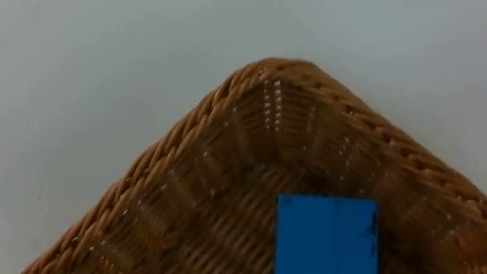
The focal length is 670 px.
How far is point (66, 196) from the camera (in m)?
0.423
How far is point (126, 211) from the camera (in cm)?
35.6
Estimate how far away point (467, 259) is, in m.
0.351
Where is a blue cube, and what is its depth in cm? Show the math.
Position in the image: (326, 235)
Edge pixels: (276, 248), (377, 253)
Apparent size = sqrt((377 - 276)**2 + (253 - 248)**2) = 101 px
Actual size ~ 4.8 cm
Depth = focal length * actual size / apparent size = 670 * 4.8 / 101 = 31.8 cm
